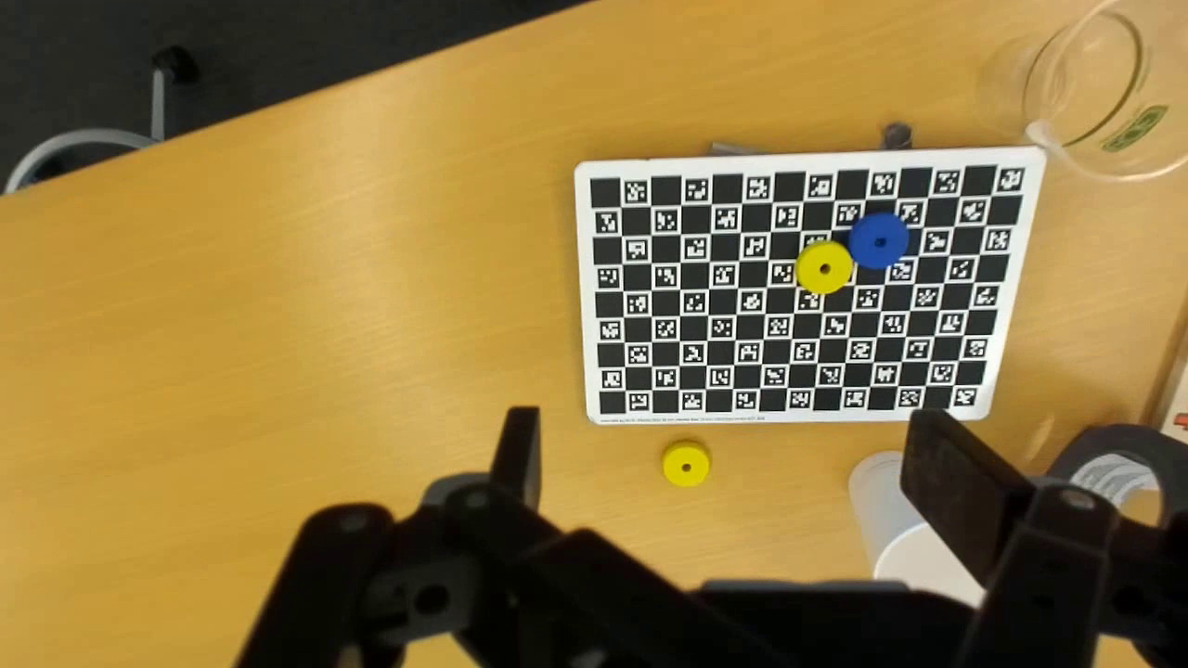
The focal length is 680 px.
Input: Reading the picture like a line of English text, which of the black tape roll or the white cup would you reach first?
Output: the white cup
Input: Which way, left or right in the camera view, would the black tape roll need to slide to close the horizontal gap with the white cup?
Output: left
